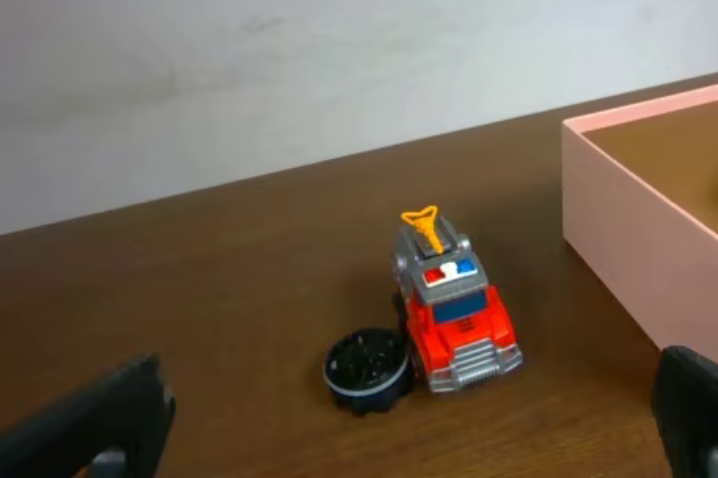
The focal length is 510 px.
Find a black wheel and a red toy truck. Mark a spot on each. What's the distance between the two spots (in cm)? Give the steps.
Black wheel: at (368, 368), depth ≈ 30.3 cm
Red toy truck: at (451, 312), depth ≈ 28.6 cm
Difference across the image ≈ 6.1 cm
Depth difference = 30.3 − 28.6 = 1.7 cm
Distance = √(difference across the image² + depth difference²) = √(6.1² + 1.7²) = 6.3 cm
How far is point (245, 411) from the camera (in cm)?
31.3
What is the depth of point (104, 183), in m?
0.59
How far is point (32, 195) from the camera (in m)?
0.58
